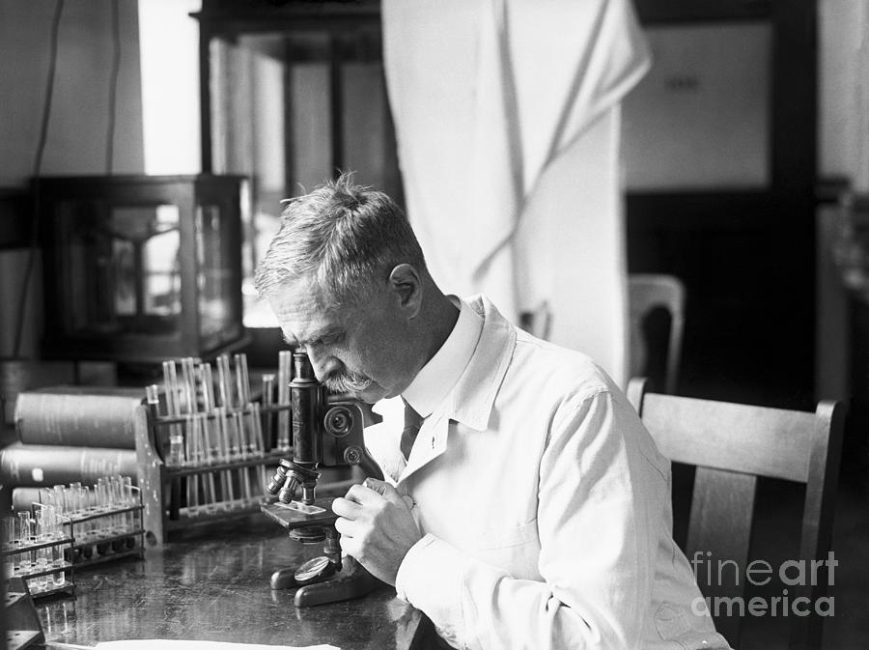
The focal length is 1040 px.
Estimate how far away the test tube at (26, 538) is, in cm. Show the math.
Opposite edges: (28, 511), (28, 566)
True size: about 9.2 cm
Apparent size = 566 - 511 = 55 px
Distance from the camera = focal length * true size / apparent size = 1040 * 9.2 / 55 = 174.0 cm
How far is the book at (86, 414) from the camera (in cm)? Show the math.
Opposite edges: (13, 413), (135, 419)
True size: about 24.9 cm
Apparent size = sqrt((135 - 13)^2 + (419 - 413)^2) = 122 px
Distance from the camera = focal length * true size / apparent size = 1040 * 24.9 / 122 = 212.3 cm
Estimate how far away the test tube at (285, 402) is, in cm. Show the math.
Opposite edges: (285, 350), (283, 451)
True size: about 21.1 cm
Apparent size = sqrt((285 - 283)^2 + (451 - 350)^2) = 101 px
Distance from the camera = focal length * true size / apparent size = 1040 * 21.1 / 101 = 217.3 cm
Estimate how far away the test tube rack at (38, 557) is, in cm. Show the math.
Opposite edges: (38, 503), (38, 599)
True size: about 15.8 cm
Apparent size = 599 - 503 = 96 px
Distance from the camera = focal length * true size / apparent size = 1040 * 15.8 / 96 = 171.2 cm
